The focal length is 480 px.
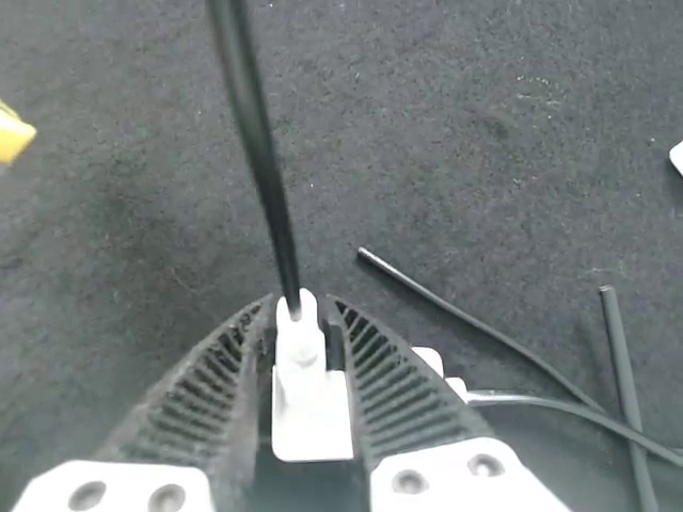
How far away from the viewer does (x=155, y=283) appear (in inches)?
6.20

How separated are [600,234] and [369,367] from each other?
0.11 metres

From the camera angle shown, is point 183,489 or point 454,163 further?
point 454,163

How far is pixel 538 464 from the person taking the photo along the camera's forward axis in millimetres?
151

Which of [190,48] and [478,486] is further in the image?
[190,48]

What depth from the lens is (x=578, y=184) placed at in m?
0.18

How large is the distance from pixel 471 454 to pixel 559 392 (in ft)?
0.30

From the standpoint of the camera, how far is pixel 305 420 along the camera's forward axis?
0.414 feet

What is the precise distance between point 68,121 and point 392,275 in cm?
12.5

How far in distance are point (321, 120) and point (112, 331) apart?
0.330ft

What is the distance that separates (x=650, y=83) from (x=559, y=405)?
133mm

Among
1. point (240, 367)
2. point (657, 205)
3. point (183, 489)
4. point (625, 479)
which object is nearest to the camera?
point (183, 489)

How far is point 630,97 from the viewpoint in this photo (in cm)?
18.9

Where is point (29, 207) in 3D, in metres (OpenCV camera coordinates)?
(-0.101, -0.014, 0.161)

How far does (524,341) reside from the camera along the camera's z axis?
0.527 feet

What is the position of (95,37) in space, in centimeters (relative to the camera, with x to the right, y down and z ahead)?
(-8.9, -7.8, 18.0)

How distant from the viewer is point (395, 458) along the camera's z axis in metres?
0.08

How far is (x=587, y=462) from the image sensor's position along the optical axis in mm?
152

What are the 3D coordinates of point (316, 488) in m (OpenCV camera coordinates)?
(-0.006, 0.071, 0.144)

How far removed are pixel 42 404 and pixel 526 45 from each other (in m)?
0.21

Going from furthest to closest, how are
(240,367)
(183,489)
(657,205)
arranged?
(657,205) > (240,367) > (183,489)

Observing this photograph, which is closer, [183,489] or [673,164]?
[183,489]

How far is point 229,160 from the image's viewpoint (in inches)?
6.71
